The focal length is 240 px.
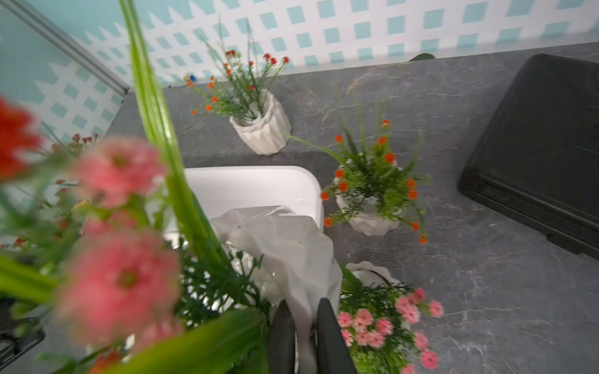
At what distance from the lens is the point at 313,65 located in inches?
21.36

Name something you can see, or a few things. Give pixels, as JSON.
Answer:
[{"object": "tilted pot", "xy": [291, 250]}]

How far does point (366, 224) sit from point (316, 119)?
227mm

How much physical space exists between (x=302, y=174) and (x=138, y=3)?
524 mm

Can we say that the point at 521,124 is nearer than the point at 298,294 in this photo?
No

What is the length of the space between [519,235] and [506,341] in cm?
11.1

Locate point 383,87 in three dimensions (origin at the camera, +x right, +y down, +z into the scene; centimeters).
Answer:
(15.2, -16.9, 42.6)

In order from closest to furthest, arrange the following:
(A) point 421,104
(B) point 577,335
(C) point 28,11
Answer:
(B) point 577,335
(A) point 421,104
(C) point 28,11

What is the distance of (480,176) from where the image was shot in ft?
0.859

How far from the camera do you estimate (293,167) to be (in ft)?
1.122

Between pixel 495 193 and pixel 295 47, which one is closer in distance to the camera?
pixel 495 193

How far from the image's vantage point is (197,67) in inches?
25.23

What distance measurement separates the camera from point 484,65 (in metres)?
0.374

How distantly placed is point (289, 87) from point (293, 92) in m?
0.020

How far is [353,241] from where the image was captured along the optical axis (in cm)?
34.4

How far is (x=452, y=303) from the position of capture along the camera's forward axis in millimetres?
278

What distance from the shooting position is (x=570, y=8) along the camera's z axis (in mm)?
337

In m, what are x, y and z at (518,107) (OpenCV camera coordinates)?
(0.256, -0.086, 0.270)
